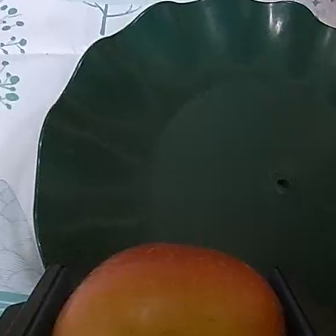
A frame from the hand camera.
What is the distance between the plate near x=225, y=113 and the point at x=228, y=199, measured point to point, in cm? Answer in a sentence.
It's about 4.9 centimetres.

Less than 40 centimetres between the lens and the point at x=127, y=40? Write 1 for yes and 0 for no.
1

how far away is the plate near x=225, y=113 from the camera in this shot
Use cm. Answer in a sentence.
That's 19.3 centimetres.

Where along the depth axis is the point at x=60, y=169, counting from the camera, in cm? Tell me briefly.
About 15.4 centimetres from the camera.

Give the 3D distance separating the point at x=247, y=114 and the point at x=68, y=67. Use cm. Tell me briefly.
roughly 10.7 centimetres

Looking at this photo, would you say the point at x=217, y=132 is nearer to the camera than the point at x=23, y=296? Write 1 for yes and 0 for no.
0

Looking at this photo, what's the depth of the point at x=68, y=67, in cm? Answer in a sentence.
It's roughly 19.6 centimetres from the lens.

Checking: how far is the point at x=247, y=114 from my camera right now, in cm? Tell me briefly.
19.5 centimetres from the camera.

